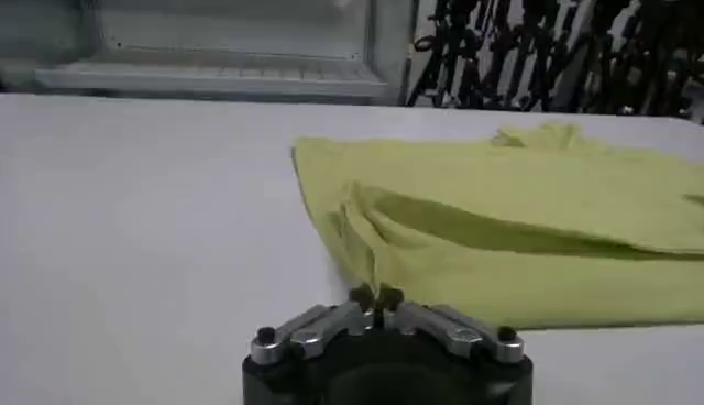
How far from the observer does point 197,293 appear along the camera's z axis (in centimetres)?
22.5

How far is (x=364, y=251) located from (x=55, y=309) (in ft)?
0.610

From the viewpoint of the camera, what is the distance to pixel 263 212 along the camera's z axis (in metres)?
0.310

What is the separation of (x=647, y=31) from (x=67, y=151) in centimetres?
181.6

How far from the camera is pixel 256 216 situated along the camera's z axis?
0.304m

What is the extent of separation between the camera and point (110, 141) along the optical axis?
414 mm

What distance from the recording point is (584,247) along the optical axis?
0.969 feet

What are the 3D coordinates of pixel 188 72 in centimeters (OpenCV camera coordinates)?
(-46.2, -37.9, 101.3)

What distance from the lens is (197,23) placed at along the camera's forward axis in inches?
48.05

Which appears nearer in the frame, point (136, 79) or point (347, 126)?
point (347, 126)

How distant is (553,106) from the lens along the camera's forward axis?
4.787 ft

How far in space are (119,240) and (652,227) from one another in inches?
17.73

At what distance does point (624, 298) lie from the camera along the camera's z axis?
24.5 cm

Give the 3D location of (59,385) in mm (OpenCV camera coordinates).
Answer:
(-137, 83, 169)

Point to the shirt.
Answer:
[506,221]

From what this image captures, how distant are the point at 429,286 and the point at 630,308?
5.47 inches

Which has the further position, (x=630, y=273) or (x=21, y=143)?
(x=21, y=143)

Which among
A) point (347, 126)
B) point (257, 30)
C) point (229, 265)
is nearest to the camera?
point (229, 265)
